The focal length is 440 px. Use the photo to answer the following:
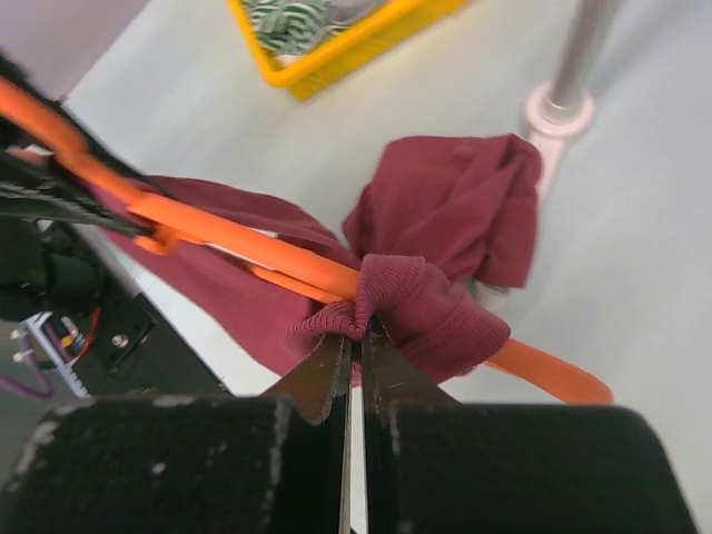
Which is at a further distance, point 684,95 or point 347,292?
point 684,95

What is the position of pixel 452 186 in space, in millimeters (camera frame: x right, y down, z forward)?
(78, -71, 372)

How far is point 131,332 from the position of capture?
46.6 cm

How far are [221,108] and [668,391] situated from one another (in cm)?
51.7

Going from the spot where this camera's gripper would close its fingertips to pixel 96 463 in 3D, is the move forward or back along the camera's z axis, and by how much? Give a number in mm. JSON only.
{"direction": "back", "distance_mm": 118}

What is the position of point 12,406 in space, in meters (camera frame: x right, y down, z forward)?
(-0.398, 0.156, 0.492)

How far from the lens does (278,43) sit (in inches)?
16.79

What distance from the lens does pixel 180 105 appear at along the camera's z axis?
519mm

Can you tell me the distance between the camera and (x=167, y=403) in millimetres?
35

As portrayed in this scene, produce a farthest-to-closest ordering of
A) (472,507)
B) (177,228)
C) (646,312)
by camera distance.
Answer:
(646,312)
(177,228)
(472,507)

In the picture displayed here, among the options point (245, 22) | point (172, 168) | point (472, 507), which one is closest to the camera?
point (472, 507)

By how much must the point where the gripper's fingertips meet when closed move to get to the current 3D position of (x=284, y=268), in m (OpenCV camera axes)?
(-0.027, -0.017, 0.009)

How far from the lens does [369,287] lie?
130mm

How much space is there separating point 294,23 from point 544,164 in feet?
0.86

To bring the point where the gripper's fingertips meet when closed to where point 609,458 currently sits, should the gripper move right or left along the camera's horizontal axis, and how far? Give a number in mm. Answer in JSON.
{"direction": "right", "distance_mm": 19}

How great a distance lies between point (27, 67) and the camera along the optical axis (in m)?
0.57

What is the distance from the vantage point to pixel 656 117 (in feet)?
1.24

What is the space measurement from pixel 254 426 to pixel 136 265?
0.52 meters

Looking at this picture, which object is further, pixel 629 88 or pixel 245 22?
pixel 245 22

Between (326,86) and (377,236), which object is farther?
(326,86)

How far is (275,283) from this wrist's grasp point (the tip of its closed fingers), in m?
0.04

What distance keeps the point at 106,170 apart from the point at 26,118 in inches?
1.14

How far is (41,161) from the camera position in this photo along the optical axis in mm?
164

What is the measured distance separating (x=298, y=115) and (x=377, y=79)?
9.3 centimetres

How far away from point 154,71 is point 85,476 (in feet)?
2.05

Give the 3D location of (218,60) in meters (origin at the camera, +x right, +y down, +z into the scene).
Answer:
(-0.171, -0.251, 0.518)

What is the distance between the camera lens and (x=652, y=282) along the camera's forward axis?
353 mm
